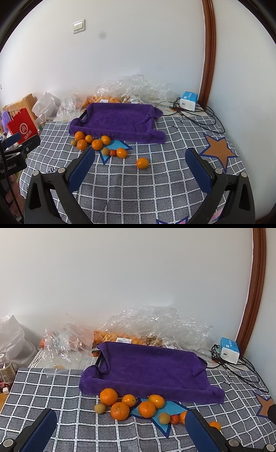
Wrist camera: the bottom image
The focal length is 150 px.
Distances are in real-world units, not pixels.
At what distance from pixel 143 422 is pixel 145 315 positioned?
16.02 inches

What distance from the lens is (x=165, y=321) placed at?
24.70 inches

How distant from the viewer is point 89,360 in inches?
17.33

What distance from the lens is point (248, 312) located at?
2.148 ft

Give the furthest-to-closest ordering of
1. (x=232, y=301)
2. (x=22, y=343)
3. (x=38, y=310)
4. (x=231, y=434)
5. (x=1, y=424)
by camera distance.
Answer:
(x=232, y=301), (x=38, y=310), (x=22, y=343), (x=231, y=434), (x=1, y=424)

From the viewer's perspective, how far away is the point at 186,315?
67.0 cm

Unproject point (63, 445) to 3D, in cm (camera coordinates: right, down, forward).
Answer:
(-13.9, 19.5, 21.6)

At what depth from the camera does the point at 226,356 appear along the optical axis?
595 mm

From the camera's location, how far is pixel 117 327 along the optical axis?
0.589 m

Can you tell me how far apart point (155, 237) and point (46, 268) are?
457mm

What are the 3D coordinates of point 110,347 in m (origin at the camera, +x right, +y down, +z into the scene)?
(-0.095, 0.026, 0.525)

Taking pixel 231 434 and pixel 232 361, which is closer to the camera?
pixel 231 434

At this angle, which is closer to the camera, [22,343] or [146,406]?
[146,406]

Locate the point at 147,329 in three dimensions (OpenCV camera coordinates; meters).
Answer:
(0.037, -0.041, 0.618)

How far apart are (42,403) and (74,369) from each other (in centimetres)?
14.4

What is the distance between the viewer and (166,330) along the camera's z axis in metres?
0.612

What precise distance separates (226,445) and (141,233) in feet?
2.161

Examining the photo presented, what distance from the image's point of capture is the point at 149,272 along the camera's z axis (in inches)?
22.93

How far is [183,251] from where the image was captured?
553 mm

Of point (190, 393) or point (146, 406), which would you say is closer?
point (146, 406)

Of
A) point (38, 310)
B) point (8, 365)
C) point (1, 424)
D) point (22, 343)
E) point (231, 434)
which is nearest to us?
point (1, 424)

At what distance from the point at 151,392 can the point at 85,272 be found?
0.502 meters

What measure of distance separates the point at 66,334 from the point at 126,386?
284 mm
